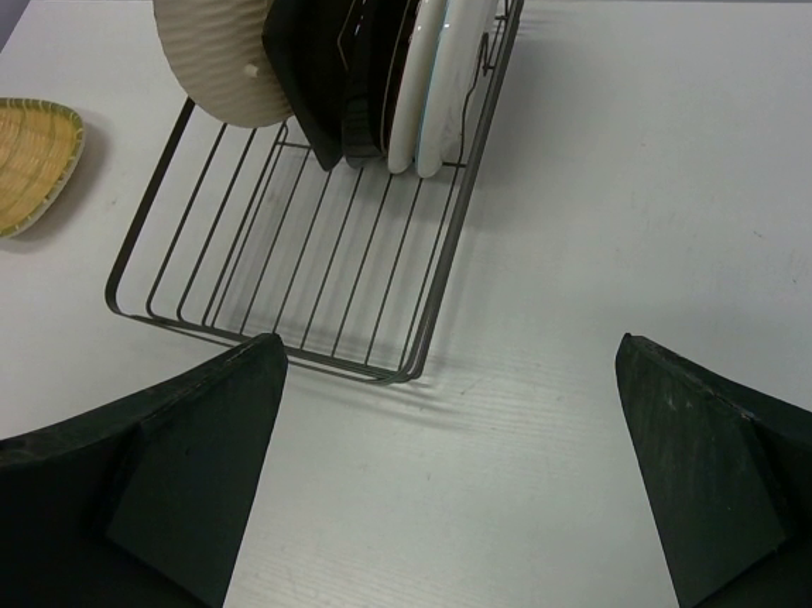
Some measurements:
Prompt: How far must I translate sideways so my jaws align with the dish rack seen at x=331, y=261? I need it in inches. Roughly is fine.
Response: Left: 4 inches.

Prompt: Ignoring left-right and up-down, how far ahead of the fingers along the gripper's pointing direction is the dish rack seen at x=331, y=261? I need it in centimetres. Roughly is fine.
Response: Around 25 centimetres.

